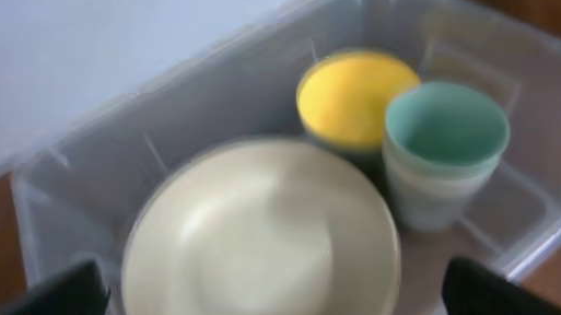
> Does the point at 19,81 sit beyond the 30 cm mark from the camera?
Yep
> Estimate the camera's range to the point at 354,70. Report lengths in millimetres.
381 mm
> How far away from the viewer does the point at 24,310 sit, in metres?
0.067 m
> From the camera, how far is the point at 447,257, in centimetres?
30.8 cm
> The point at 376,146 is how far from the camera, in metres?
0.314 m
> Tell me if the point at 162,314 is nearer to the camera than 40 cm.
Yep
